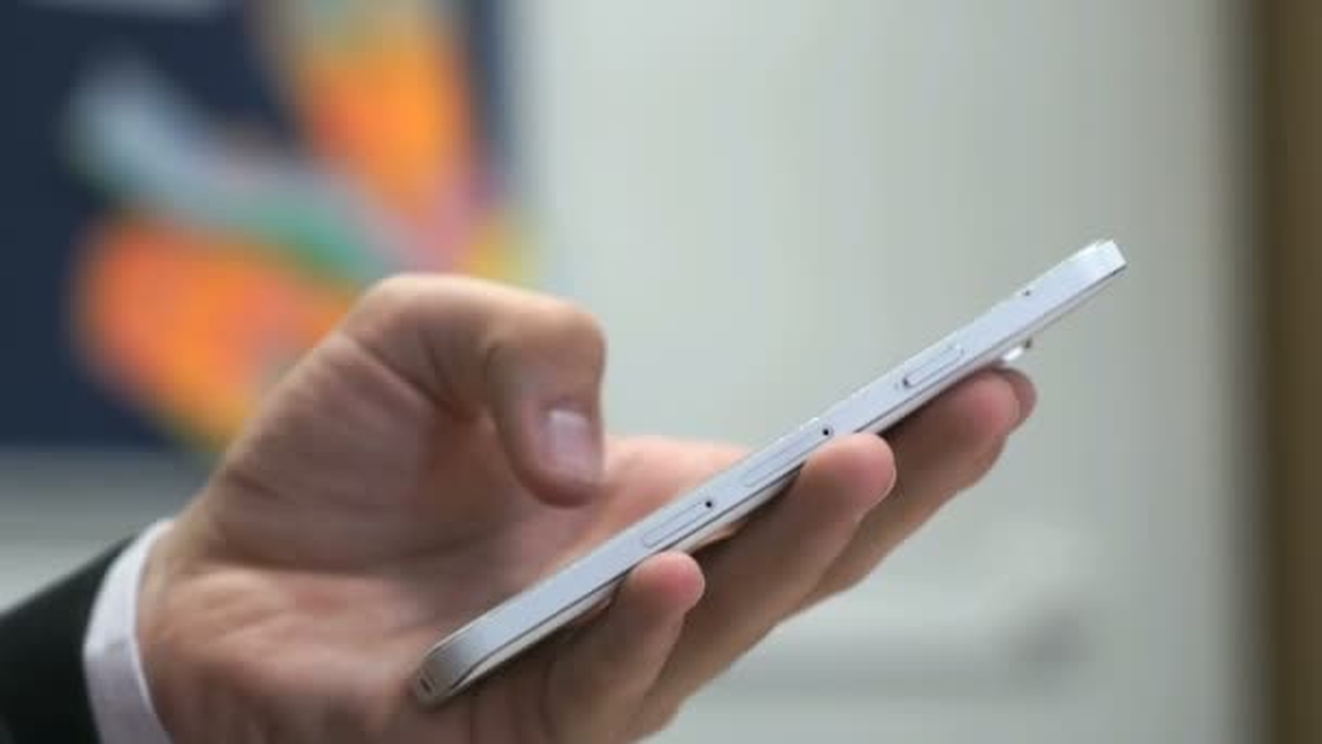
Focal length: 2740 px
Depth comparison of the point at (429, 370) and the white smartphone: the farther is the point at (429, 370).
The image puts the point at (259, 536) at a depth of 0.56m.
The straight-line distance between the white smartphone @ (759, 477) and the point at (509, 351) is 0.09m.
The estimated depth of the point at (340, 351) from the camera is 0.57m.
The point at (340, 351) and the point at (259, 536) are 0.04m apart.
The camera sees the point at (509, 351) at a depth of 0.54m.
